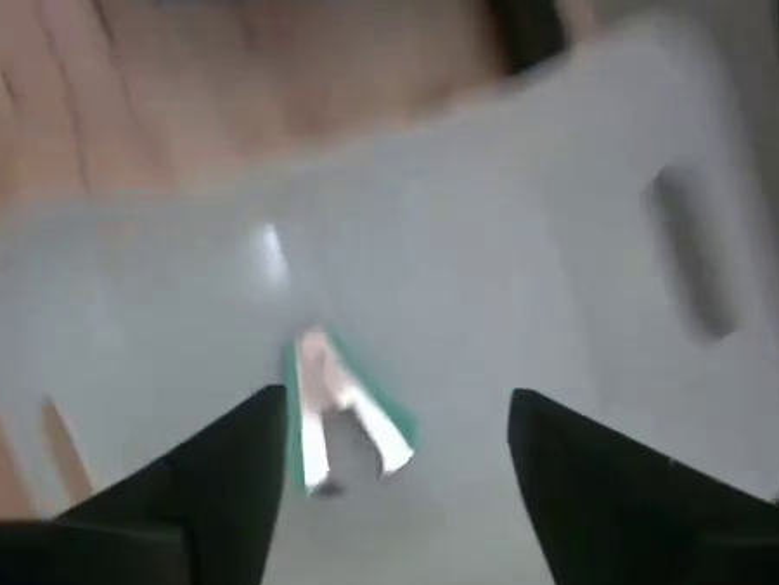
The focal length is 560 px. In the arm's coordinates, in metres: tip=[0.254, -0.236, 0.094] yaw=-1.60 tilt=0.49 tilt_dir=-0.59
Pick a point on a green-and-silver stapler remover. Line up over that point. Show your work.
Green-and-silver stapler remover: at (317, 378)
Going straight down, the gripper lands at: (304, 379)
Error right in the picture ≈ 0.005 m
Error up in the picture ≈ 0.000 m
Picture right, in the arm's axes = (cos(yaw), sin(yaw)) = (cos(-1.60), sin(-1.60)) = (-0.029, -1.000)
Picture up, in the arm's axes = (-sin(yaw), cos(yaw)) = (1.000, -0.029)
Move = error right × picture right + error up × picture up = 0.005 × (-0.029, -1.000) + 0.000 × (1.000, -0.029) = (0.000, -0.005) m
Target = tip + move = (0.254, -0.236) + (0.000, -0.005) = (0.254, -0.241) m
Length of the move = √(0.000² + (-0.005)²) = 0.005 m
Lined up already (within 0.02 m)? 0.005 < 0.02, so yes
